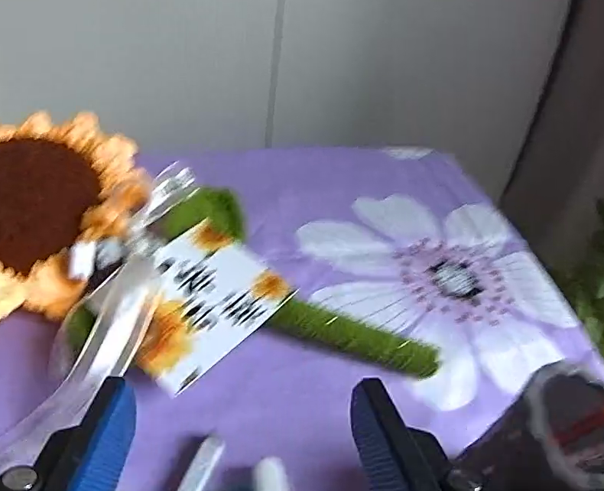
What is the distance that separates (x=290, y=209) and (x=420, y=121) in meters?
0.461

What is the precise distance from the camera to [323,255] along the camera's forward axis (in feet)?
1.259

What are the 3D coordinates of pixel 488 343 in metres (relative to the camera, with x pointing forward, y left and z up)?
(0.339, -0.146, -0.074)

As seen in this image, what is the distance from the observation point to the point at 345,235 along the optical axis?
40.9 centimetres

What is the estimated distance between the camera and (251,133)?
0.709m

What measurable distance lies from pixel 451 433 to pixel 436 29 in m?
0.618

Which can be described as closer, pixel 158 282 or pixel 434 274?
pixel 158 282

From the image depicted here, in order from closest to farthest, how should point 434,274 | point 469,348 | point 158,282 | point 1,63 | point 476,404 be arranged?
point 158,282, point 476,404, point 469,348, point 434,274, point 1,63

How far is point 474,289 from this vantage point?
382mm

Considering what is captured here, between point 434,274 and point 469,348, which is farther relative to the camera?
point 434,274

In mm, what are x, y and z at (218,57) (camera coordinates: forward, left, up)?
(610, 111, 263)

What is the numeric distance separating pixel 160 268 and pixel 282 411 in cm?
12.3

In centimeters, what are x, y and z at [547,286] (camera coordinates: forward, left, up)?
(39.6, -23.2, -3.5)

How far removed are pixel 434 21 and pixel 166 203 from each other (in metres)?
0.551

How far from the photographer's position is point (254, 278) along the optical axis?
310 millimetres

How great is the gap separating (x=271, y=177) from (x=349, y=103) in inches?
12.91

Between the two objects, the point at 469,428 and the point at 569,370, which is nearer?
the point at 569,370

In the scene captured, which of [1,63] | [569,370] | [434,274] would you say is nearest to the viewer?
[569,370]

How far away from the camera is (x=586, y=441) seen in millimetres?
172

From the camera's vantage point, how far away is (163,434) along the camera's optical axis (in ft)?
0.812

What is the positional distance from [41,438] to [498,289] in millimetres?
368

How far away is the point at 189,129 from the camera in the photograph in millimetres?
671

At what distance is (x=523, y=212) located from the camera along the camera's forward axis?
961 millimetres
